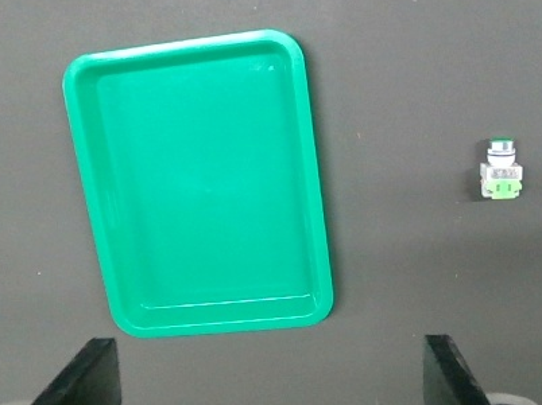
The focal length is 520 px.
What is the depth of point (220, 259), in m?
0.618
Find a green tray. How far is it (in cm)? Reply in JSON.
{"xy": [192, 131], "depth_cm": 58.8}
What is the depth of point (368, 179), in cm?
58.4
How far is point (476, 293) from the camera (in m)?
0.602
